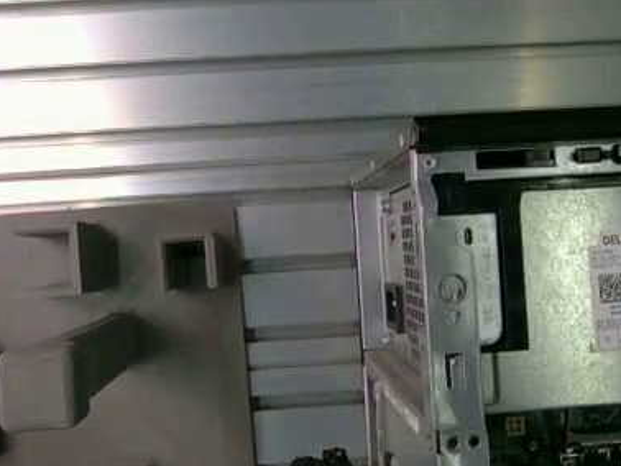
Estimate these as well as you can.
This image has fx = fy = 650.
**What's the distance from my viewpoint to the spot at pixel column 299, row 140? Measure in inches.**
Maybe 15.1 in.

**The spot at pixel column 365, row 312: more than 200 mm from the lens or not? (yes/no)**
Yes

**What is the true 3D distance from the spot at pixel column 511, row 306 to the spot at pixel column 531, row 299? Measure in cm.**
It's about 1.5 cm.

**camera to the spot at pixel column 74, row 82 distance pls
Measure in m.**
That's 0.376 m.

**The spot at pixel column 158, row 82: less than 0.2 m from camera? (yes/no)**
No

